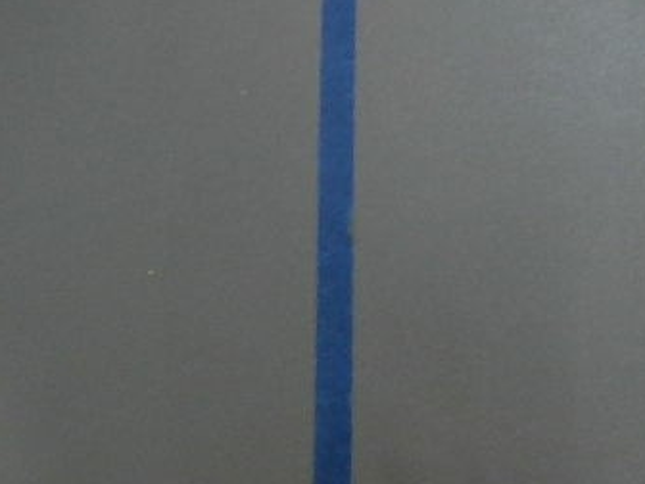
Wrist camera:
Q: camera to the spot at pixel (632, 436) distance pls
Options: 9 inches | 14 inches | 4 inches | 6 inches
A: 9 inches
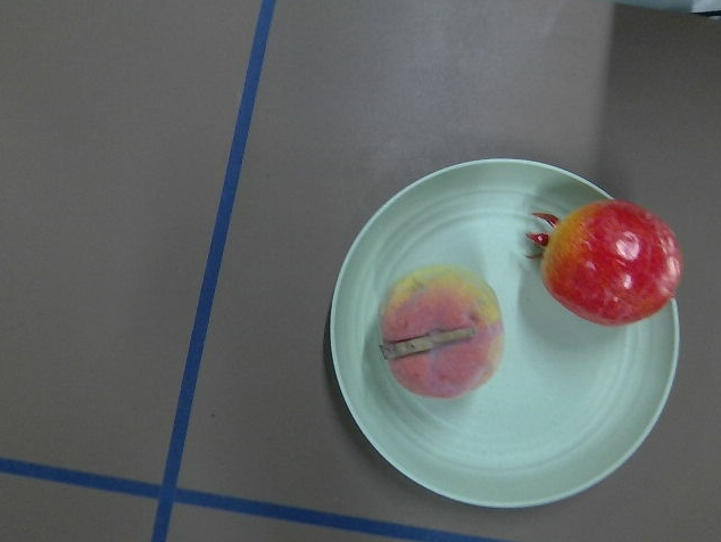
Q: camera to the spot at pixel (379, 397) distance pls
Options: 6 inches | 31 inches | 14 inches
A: 14 inches
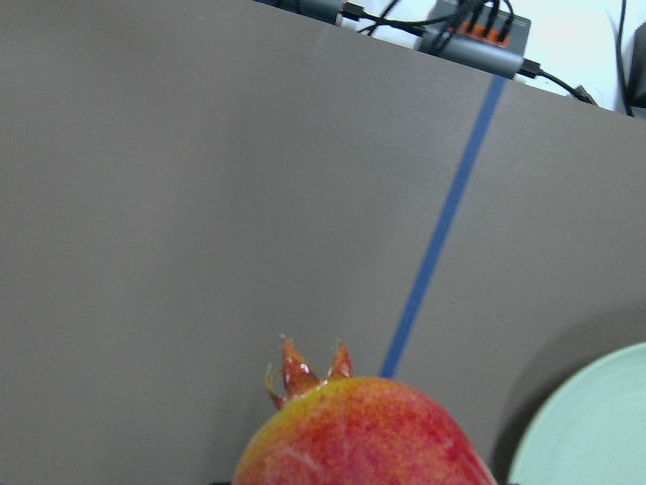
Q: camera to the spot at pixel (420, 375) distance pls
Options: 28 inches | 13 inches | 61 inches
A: 13 inches
